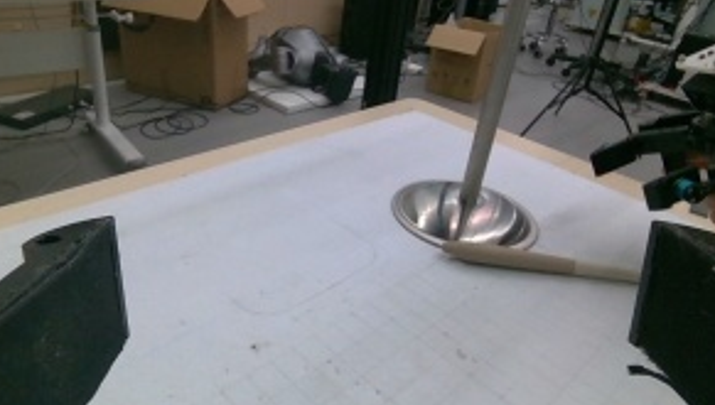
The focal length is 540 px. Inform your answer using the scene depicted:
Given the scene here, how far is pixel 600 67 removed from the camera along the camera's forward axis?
11.230 feet

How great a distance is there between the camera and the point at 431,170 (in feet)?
2.139

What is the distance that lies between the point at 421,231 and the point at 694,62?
0.263m

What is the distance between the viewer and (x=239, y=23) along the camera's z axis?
240.3 cm

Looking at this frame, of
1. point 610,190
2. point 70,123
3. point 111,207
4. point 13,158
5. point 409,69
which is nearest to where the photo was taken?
point 111,207

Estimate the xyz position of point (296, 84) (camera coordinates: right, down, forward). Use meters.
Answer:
(-0.321, -0.608, 2.753)

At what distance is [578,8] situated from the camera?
13.024 ft

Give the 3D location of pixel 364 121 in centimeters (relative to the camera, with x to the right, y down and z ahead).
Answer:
(0.9, -11.6, 77.2)

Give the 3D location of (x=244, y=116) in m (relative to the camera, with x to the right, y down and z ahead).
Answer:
(-0.513, -0.388, 2.392)

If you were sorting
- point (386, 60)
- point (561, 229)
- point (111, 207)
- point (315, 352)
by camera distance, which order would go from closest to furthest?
1. point (315, 352)
2. point (111, 207)
3. point (561, 229)
4. point (386, 60)

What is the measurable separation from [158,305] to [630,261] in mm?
435

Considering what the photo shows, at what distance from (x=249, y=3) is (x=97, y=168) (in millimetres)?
1005

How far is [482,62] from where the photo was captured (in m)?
2.916

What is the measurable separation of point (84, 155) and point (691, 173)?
195.7cm

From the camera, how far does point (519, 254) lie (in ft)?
1.588

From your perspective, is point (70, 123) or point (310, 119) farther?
point (310, 119)

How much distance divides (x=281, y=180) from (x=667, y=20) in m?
4.323

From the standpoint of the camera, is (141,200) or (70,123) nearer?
(141,200)

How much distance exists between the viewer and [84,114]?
2.134 meters

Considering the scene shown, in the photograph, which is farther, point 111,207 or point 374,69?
point 374,69

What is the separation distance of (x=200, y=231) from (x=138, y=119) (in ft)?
6.465

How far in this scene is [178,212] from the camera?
1.650ft

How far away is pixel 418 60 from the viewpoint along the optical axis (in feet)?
11.551
